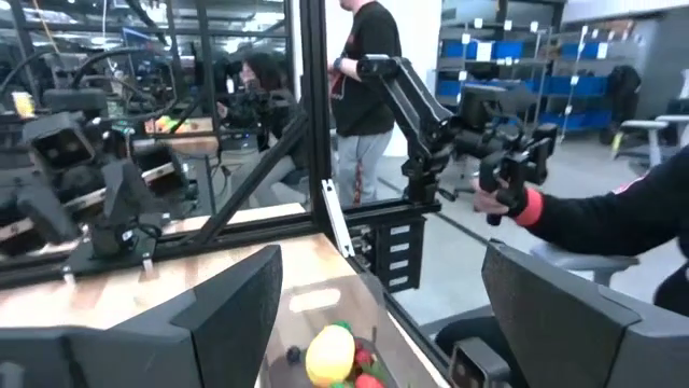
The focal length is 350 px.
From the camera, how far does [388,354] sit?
0.37 metres

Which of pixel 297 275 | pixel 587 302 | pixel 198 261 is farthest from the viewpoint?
pixel 198 261

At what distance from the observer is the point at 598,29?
485.9cm

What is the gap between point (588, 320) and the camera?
6.4cm

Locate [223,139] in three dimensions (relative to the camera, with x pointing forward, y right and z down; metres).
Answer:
(2.004, -0.719, -0.332)

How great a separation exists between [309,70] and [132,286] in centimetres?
45.8

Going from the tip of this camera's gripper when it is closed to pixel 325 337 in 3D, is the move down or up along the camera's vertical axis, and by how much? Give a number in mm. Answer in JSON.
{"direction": "down", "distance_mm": 122}

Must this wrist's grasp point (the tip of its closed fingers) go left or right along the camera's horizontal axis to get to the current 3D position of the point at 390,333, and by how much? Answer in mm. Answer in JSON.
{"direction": "right", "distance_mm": 34}

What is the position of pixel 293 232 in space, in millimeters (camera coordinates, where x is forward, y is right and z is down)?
(695, -109, 69)

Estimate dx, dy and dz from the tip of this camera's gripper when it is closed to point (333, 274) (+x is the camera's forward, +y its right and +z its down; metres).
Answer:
(0.455, -0.034, 0.105)

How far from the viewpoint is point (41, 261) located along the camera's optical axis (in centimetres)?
57.8

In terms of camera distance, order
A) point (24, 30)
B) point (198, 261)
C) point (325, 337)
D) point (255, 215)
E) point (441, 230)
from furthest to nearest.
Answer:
point (24, 30) → point (441, 230) → point (255, 215) → point (198, 261) → point (325, 337)

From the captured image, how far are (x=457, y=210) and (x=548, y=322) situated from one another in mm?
3438

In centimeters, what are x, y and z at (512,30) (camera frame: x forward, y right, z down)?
(507.7, 242.3, -244.7)

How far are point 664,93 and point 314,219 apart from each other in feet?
18.99

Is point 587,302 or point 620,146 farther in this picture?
point 620,146

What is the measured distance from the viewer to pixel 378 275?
30.44 inches

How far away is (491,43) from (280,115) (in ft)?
13.90

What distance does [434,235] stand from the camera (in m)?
2.84

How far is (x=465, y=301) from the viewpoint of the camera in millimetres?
1996

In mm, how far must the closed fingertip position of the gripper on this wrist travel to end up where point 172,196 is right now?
369

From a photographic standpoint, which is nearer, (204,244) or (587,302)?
(587,302)

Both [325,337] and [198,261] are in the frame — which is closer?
[325,337]

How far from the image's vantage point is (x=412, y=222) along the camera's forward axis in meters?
0.79

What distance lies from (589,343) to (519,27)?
6.11 metres

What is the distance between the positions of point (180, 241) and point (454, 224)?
271.6 cm

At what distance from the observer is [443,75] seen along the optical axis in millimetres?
5158
